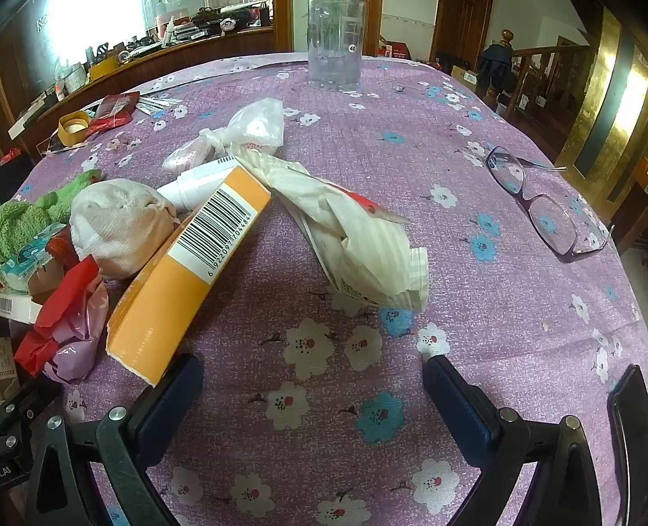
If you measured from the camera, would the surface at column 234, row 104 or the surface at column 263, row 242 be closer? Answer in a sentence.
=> Out of the surface at column 234, row 104 and the surface at column 263, row 242, closest to the camera is the surface at column 263, row 242.
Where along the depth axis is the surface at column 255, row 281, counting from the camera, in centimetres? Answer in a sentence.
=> The camera sees the surface at column 255, row 281 at a depth of 13.7cm.
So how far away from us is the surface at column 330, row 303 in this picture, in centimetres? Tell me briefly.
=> The surface at column 330, row 303 sits 13.1cm from the camera.
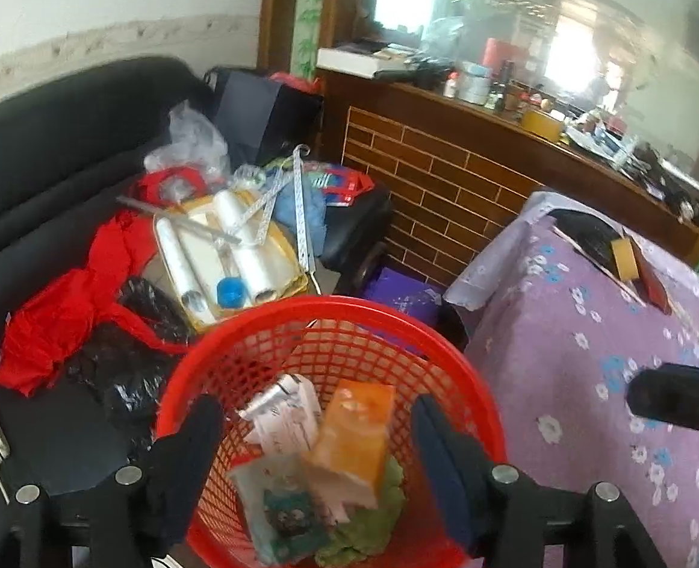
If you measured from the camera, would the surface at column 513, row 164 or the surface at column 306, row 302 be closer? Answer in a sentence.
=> Out of the surface at column 513, row 164 and the surface at column 306, row 302, closest to the camera is the surface at column 306, row 302.
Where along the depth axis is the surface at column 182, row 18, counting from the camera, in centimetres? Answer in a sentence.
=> The camera sees the surface at column 182, row 18 at a depth of 95.3cm.
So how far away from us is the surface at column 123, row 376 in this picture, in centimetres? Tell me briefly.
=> The surface at column 123, row 376 sits 52.6cm from the camera.
